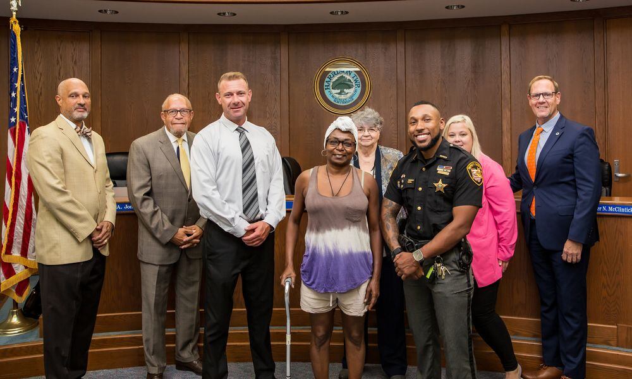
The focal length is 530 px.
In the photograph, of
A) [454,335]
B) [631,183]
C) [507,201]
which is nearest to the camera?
[454,335]

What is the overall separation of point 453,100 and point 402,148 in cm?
74

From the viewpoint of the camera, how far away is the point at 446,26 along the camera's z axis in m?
5.65

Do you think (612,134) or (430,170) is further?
(612,134)

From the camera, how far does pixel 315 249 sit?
272cm

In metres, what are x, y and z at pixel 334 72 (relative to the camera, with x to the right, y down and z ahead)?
(0.20, -1.30, 5.88)

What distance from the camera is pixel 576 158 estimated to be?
307 centimetres

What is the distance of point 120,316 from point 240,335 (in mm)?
849

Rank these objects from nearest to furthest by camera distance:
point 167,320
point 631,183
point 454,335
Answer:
1. point 454,335
2. point 167,320
3. point 631,183

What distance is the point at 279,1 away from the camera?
191 inches

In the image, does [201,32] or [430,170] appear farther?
[201,32]

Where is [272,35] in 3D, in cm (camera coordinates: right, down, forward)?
(-49, -172, 590)

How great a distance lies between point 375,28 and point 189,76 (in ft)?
6.91

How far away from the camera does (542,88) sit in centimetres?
315

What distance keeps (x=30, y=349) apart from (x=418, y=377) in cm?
250

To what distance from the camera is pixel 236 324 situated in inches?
151

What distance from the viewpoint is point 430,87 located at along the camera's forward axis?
5773 mm

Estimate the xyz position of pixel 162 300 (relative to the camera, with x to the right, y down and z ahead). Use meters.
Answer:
(-0.98, 0.71, 3.40)

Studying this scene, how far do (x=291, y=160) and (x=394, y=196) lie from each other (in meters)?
2.73

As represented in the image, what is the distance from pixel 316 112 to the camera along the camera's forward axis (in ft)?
19.5

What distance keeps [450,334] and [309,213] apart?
35.6 inches

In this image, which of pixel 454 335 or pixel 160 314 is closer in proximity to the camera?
pixel 454 335

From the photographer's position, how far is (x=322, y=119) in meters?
5.93
